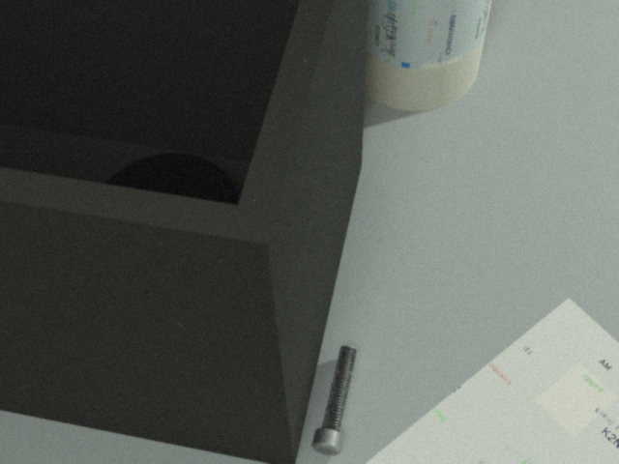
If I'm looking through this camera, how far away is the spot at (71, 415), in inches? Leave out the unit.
19
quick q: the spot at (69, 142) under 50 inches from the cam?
yes
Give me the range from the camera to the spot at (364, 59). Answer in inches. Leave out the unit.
19
